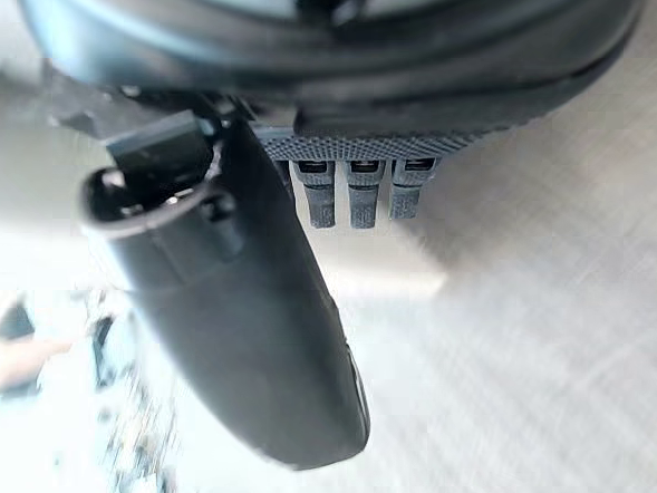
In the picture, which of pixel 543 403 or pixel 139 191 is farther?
pixel 543 403

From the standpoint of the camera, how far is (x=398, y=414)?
31.30 inches

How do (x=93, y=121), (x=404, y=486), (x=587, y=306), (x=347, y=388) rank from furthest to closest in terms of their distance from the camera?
(x=404, y=486), (x=587, y=306), (x=347, y=388), (x=93, y=121)

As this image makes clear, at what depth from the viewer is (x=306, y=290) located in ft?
0.212

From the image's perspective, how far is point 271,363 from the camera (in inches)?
2.50

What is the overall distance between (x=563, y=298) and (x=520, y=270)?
8.7 centimetres

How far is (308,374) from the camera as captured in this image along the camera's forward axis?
0.068 m

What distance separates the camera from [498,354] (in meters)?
0.648

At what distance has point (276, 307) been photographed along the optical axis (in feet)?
0.198

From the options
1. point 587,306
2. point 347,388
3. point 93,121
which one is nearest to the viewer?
point 93,121

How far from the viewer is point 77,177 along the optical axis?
0.274 metres

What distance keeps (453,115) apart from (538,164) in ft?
2.277

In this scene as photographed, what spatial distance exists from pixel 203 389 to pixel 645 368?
691 millimetres

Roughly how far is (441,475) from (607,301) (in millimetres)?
495

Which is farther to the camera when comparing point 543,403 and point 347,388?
point 543,403

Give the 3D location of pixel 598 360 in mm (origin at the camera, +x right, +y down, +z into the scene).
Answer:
(452, 192, 535)

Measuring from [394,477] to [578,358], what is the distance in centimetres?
51.2

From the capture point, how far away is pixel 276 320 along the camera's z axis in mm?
61

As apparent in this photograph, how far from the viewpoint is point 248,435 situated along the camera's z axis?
0.233ft

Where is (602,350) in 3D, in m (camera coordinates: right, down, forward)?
(0.456, 0.174, 0.531)

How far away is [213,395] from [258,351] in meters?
0.013

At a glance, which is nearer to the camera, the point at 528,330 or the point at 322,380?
the point at 322,380

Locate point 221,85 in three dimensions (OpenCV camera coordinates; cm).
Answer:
(-1.6, -2.4, 5.1)
